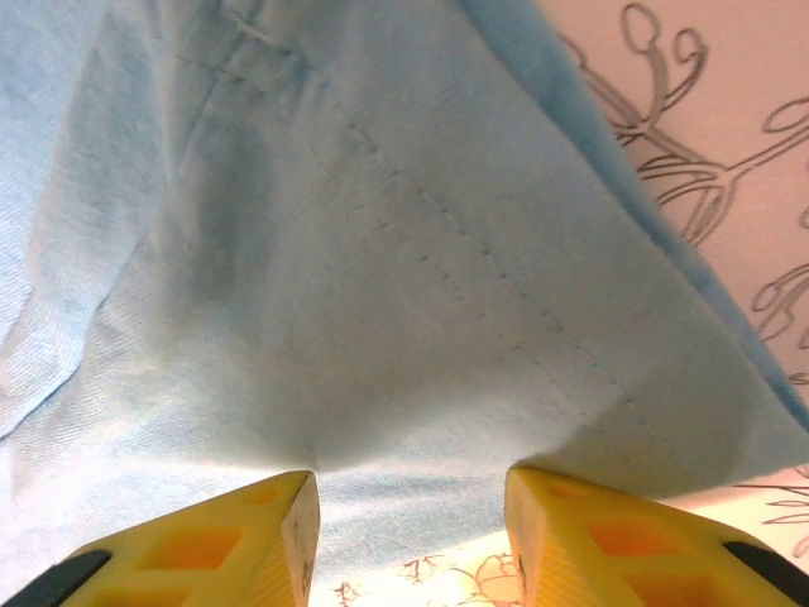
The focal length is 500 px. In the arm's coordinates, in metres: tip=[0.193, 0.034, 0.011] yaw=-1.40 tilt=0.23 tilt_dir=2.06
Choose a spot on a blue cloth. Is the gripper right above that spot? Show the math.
Blue cloth: at (349, 239)
Where the gripper would land: (415, 486)
Offset right in the image ≈ -0.010 m
Offset up in the image ≈ 0.050 m
Image right, in the arm's axes = (cos(yaw), sin(yaw)) = (cos(-1.40), sin(-1.40)) = (0.170, -0.985)
Image up, in the arm's axes = (-sin(yaw), cos(yaw)) = (0.985, 0.170)
Move = offset right × image right + offset up × image up = -0.010 × (0.170, -0.985) + 0.050 × (0.985, 0.170) = (0.048, 0.018) m
New position = tip + move = (0.193, 0.034) + (0.048, 0.018) = (0.241, 0.052) m
Distance to move = √(0.048² + 0.018²) = 0.051 m
Lined up (within 0.02 m)? 0.051 ≥ 0.02, so no
